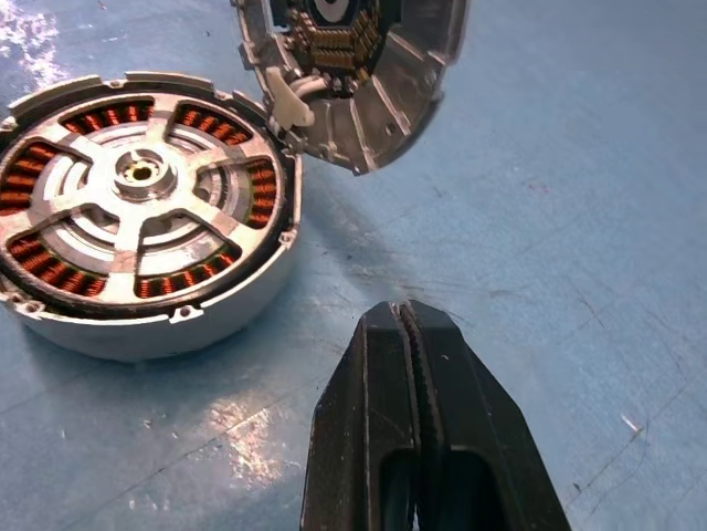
[request] Range to the upright lid near (354, 79) in mm? Leave out the unit.
[reply] 113
[request] depth from camera for point (75, 395)
Report lengths in mm. Leave out the unit.
[reply] 133
[request] Find the depth of point (268, 141). Report lengths in mm. Leave out the unit.
[reply] 141
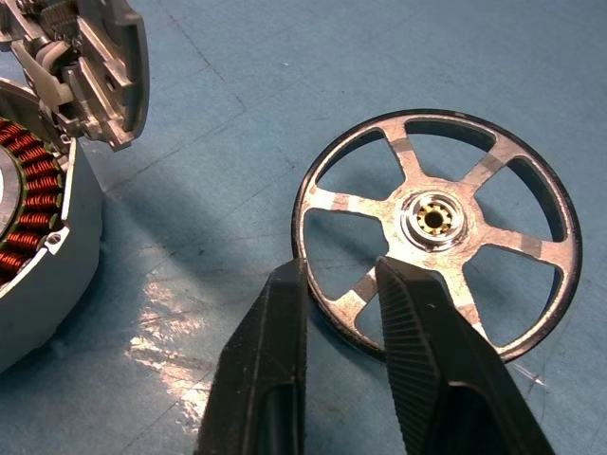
[request] Range to point (532, 409) in mm? Leave out the unit.
[reply] 113
[request] depth from camera for the spoked rotor near (434, 217)
Report lengths in mm. Leave out the unit.
[reply] 113
[request] Find the depth of point (166, 403). Report lengths in mm. Leave out the unit.
[reply] 105
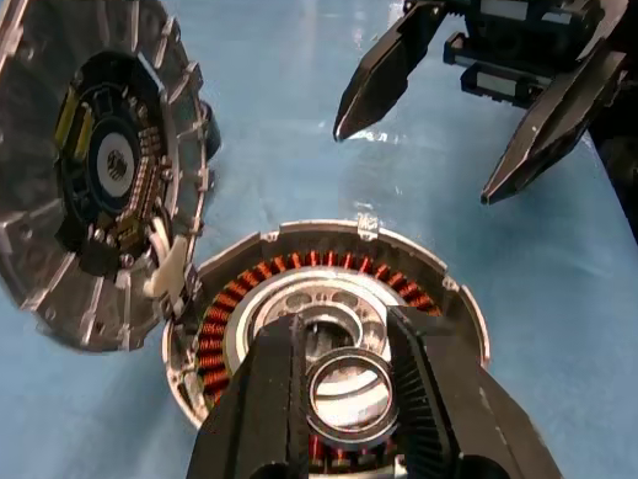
[request] Range to point (58, 100) in mm? Leave out the unit.
[reply] 97
[request] depth from camera for point (278, 448)
Report lengths in mm. Leave out the unit.
[reply] 63
[request] Find the depth of point (360, 173). Report lengths in mm. Leave out the unit.
[reply] 259
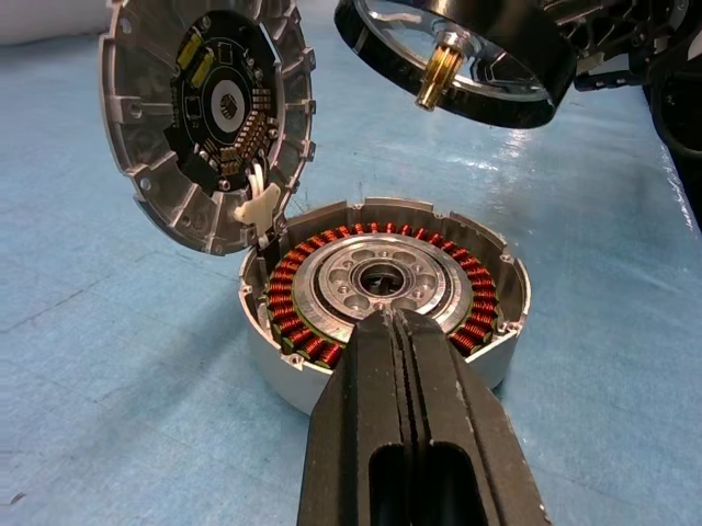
[request] Range to the motor housing near (384, 297) in mm? Leave out the unit.
[reply] 139
[request] depth from camera for the lid near (208, 115)
Report lengths in mm. Leave out the unit.
[reply] 128
[request] Find the depth of point (637, 129). Report lengths in mm. Leave out the unit.
[reply] 348
